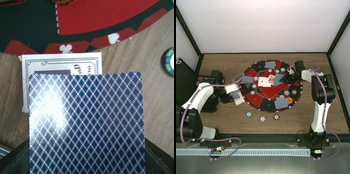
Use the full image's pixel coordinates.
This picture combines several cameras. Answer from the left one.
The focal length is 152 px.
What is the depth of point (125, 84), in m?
0.07
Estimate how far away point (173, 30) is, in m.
0.19
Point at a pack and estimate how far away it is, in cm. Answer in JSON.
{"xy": [61, 66], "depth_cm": 16.7}
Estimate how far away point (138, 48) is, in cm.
18.9
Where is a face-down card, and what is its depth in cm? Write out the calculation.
Pixel: (86, 122)
Edge pixels: (29, 128), (143, 125)
Size in the image = √((143 − 29)² + (128 − 125)²) = 114 px
Physical size ≈ 5.5 cm
Depth = focal length × physical size / size in the image = 152 × 5.5 / 114 = 7.3 cm
